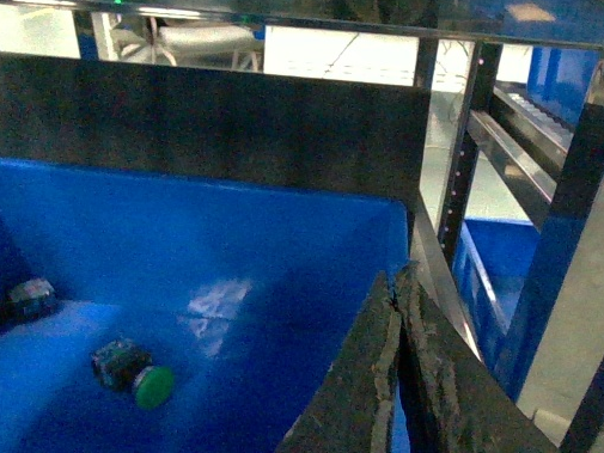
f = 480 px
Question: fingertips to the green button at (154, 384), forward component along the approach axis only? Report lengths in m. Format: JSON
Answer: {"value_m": 0.193}

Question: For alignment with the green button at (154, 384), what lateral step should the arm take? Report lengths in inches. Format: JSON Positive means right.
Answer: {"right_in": -7.2}

